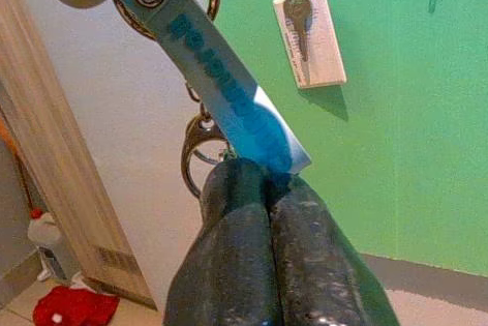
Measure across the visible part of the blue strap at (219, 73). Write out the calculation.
Real size ≈ 1.3 cm
Opposite edges: (197, 91), (239, 59)
Size in pixels = √((239 - 197)² + (91 - 59)²) = 53 px
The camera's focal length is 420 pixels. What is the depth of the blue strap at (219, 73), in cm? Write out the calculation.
Depth = focal length · real size / size in pixels = 420 · 1.3 / 53 = 10.3 cm
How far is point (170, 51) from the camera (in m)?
0.11
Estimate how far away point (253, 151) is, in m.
0.10
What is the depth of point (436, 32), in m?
0.30
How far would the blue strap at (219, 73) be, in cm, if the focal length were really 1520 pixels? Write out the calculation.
Depth = focal length · real size / size in pixels = 1520 · 1.3 / 53 = 37.3 cm
